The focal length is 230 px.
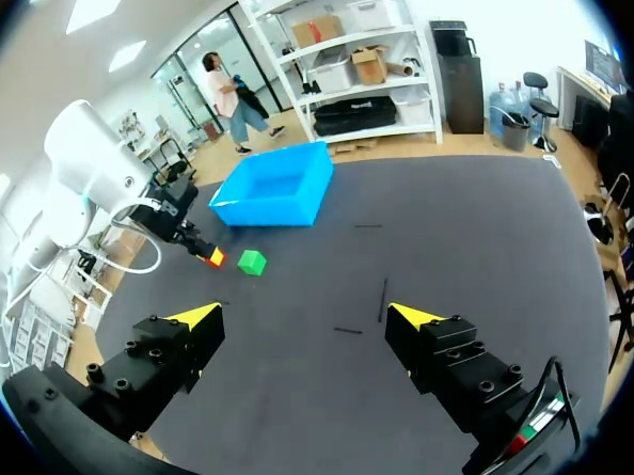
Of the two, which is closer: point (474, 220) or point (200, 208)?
point (474, 220)

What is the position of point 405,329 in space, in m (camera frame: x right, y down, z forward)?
(0.039, 0.041, 0.090)

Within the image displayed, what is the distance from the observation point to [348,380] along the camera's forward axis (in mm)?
216

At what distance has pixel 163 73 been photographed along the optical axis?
2.839 m

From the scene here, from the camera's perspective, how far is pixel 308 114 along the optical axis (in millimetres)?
1808

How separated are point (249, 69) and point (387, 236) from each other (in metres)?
3.937

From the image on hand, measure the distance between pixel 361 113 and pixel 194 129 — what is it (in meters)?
3.819

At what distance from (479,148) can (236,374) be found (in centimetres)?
192.3

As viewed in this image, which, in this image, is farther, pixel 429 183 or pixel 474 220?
pixel 429 183

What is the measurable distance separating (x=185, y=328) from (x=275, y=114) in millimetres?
3955

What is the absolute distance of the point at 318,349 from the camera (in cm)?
25.4

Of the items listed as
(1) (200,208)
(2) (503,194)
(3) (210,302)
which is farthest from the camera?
(1) (200,208)

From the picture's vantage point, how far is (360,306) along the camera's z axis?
271 mm

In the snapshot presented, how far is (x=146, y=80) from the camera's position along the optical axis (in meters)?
2.775

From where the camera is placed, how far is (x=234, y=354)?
11.19 inches

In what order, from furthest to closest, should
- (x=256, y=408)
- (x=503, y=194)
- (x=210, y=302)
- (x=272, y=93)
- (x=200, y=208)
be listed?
(x=272, y=93), (x=200, y=208), (x=210, y=302), (x=503, y=194), (x=256, y=408)

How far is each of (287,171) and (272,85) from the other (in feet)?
11.458

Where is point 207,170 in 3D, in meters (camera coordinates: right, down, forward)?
(-1.586, -0.968, 2.909)

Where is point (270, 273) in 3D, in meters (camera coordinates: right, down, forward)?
(-0.075, 0.059, 0.359)

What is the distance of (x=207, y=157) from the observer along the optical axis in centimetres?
334.9

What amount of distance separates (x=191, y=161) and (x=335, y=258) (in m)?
4.335

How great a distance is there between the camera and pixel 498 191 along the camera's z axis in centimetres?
28.2

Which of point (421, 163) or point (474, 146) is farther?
point (474, 146)
